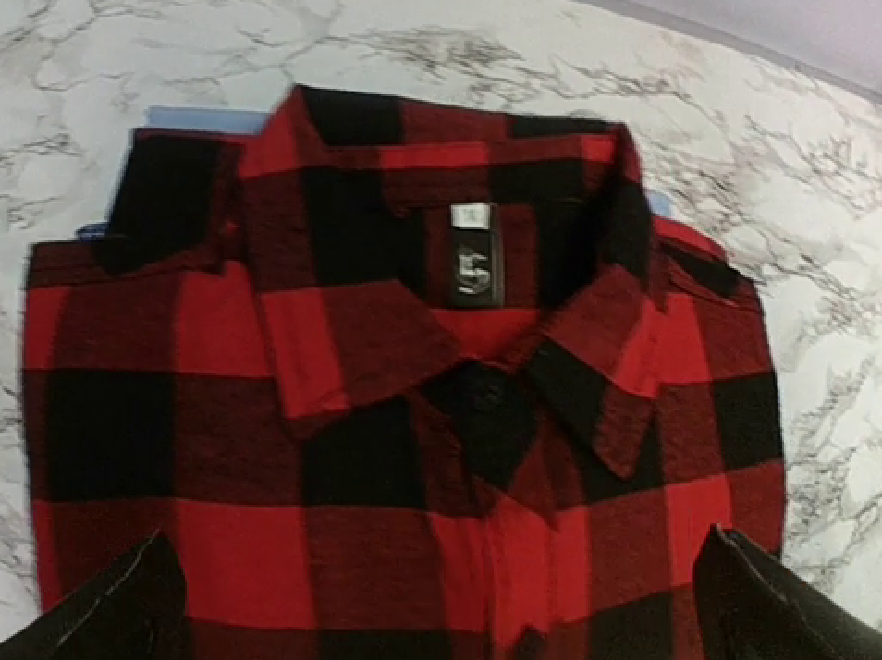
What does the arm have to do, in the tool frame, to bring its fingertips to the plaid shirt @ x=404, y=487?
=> left 1.0 centimetres, down 4.5 centimetres, forward 6.6 centimetres
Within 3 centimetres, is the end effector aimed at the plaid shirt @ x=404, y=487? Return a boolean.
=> false
